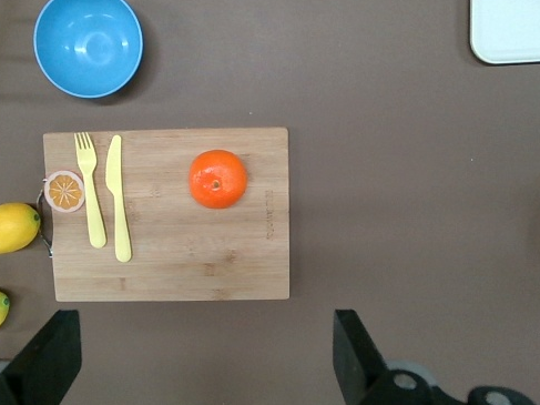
<question>How far is the fingertip position from the yellow knife @ [114, 174]?</question>
<answer>Roughly 44.6cm</answer>
<question>aligned with the wooden cutting board @ [195, 252] within 5cm? (Y/N)</question>
<answer>N</answer>
<question>How far ahead of the fingertips is the orange @ [217, 173], measured along the gripper's pointing direction?</question>
<answer>Roughly 36.4cm</answer>
<question>How far does the arm still need to advance before the fingertips are even with the wooden cutting board @ [195, 252]?</question>
<answer>Roughly 42.2cm</answer>
